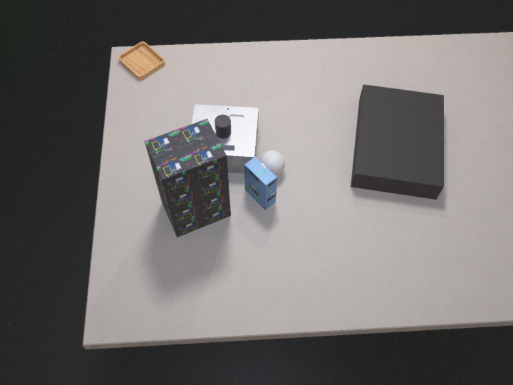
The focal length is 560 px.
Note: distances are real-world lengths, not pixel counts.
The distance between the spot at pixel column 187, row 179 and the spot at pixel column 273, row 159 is 25.8 cm.
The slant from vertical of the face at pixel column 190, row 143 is 90°.
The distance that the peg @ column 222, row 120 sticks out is 4.0 cm.
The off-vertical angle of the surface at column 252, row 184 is 0°.
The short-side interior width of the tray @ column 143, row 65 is 7.4 cm.
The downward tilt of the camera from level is 60°.
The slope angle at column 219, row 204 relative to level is 90°.
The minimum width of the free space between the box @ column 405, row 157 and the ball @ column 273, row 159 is 14.8 cm.
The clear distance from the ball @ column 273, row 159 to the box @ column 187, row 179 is 9.9 cm.
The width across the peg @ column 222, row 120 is 3.4 cm.
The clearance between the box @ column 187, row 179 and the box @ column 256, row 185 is 5.3 cm.
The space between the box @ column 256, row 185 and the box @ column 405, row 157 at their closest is 16.8 cm.
